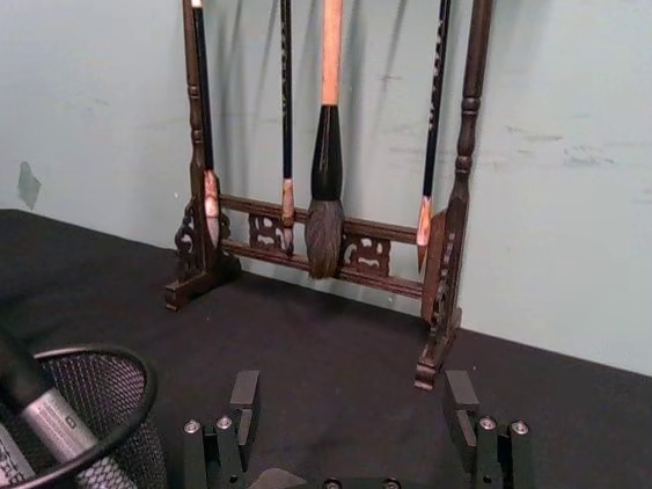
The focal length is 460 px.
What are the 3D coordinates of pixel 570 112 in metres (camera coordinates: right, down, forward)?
(0.177, -0.096, 0.326)

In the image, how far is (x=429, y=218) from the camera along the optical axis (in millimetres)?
338

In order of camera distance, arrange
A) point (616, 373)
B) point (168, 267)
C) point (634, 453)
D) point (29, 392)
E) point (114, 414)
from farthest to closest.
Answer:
point (168, 267)
point (616, 373)
point (634, 453)
point (114, 414)
point (29, 392)

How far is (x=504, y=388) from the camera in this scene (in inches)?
13.32

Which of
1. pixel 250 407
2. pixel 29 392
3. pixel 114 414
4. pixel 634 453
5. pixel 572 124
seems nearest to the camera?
pixel 250 407

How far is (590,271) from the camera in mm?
353

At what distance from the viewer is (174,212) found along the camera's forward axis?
1.881ft

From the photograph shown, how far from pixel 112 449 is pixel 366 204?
0.314 meters

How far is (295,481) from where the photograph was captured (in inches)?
10.26

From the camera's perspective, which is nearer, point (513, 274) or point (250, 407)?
point (250, 407)

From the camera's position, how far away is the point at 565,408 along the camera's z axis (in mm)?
318

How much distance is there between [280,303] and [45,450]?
0.909 ft

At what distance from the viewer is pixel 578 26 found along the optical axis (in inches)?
12.11

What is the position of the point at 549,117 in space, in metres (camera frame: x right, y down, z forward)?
(0.166, -0.094, 0.334)

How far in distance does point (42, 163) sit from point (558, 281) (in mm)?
714

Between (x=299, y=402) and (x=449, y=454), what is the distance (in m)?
0.107

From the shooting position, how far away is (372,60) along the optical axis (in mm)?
386

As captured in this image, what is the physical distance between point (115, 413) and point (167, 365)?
0.460ft

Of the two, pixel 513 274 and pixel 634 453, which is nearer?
pixel 634 453

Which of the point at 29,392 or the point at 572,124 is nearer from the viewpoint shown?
the point at 29,392

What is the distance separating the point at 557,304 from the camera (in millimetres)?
373

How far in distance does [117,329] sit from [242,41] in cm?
29.7

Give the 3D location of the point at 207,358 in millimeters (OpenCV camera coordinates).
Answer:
(-96, 93, 373)
